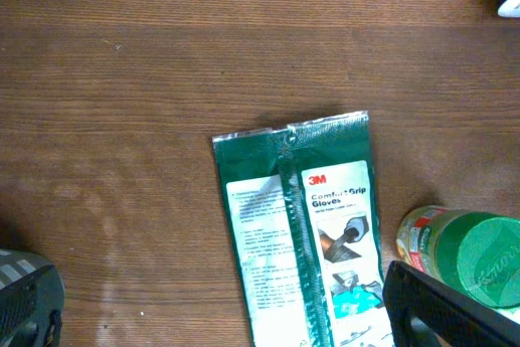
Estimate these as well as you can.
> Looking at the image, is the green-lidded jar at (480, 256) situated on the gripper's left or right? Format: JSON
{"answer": "right"}
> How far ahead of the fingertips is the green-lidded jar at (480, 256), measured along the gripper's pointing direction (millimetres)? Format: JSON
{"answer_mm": 106}
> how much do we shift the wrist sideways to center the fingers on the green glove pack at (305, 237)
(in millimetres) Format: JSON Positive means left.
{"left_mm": -72}
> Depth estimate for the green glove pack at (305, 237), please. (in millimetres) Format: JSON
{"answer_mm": 293}
